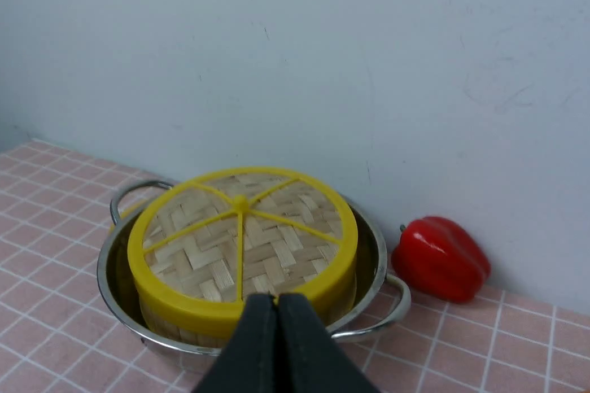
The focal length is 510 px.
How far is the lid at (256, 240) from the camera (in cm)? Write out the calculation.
Real size ≈ 22.1 cm
Opposite edges: (135, 279), (350, 211)
Size in pixels = √((350 − 135)² + (279 − 211)²) = 225 px
Distance = focal length × real size / size in pixels = 510 × 22.1 / 225 = 50.1 cm
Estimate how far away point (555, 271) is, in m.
0.516
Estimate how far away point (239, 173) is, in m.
0.576
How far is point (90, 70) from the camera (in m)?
0.754
